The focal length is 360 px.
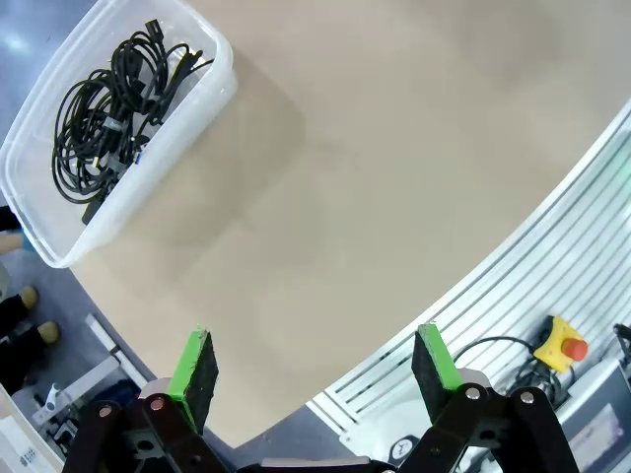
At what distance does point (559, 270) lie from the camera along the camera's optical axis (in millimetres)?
544

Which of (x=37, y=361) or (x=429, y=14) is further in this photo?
(x=37, y=361)

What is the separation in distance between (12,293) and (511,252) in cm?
235.1

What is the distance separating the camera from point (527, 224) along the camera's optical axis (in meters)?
0.533

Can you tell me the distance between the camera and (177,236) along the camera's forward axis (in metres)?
0.450

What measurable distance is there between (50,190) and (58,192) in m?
0.014

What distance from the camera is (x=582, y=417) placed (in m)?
0.590

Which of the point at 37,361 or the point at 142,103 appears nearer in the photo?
the point at 142,103

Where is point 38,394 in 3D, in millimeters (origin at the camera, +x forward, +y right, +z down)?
(1635, -1751, 967)

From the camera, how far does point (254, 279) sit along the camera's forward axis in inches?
17.59

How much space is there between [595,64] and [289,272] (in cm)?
54.5

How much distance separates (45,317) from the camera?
1.531m

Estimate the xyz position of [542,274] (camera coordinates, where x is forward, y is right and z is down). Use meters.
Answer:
(0.548, 0.408, 0.057)

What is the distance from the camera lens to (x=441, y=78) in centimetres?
39.1

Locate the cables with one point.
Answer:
(104, 108)

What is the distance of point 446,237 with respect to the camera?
41.8 cm

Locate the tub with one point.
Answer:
(157,171)

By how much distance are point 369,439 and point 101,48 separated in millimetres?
772

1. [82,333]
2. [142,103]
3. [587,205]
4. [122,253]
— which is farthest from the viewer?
[82,333]
